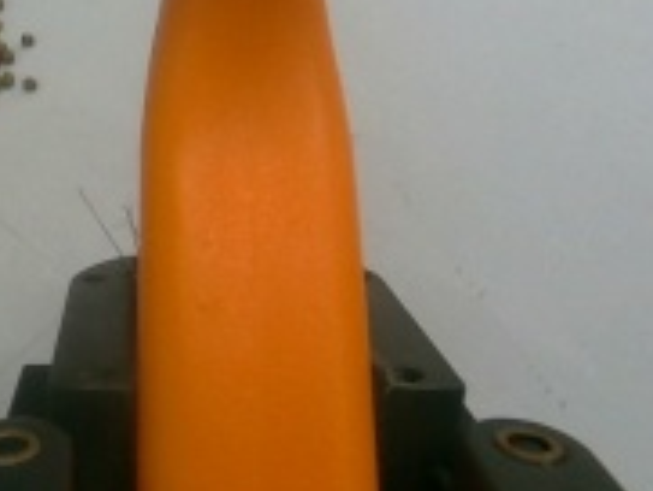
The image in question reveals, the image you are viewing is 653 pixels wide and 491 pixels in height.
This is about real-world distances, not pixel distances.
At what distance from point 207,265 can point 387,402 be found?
22mm

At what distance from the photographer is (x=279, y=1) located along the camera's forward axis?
88 millimetres

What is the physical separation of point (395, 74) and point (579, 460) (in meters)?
0.210

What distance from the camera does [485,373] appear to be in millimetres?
216

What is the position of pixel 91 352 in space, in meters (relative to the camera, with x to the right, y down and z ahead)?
(-0.025, 0.011, 0.081)

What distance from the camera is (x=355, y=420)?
0.075m

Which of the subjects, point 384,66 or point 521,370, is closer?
point 521,370

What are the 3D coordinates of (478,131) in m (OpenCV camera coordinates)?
(0.045, -0.035, 0.262)

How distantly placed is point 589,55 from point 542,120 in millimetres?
36

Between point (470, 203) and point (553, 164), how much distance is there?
31 millimetres

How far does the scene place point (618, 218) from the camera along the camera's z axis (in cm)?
25.0

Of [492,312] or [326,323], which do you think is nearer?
[326,323]

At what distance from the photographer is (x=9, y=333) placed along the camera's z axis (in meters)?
0.199

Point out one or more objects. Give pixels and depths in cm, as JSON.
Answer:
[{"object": "handle", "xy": [254, 207], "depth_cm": 8.1}]

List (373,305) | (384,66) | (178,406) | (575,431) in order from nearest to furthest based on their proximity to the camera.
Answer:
(178,406) → (373,305) → (575,431) → (384,66)

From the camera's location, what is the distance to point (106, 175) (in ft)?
0.762

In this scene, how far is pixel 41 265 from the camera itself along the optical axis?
21.2 cm

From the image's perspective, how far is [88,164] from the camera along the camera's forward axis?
23.3 cm
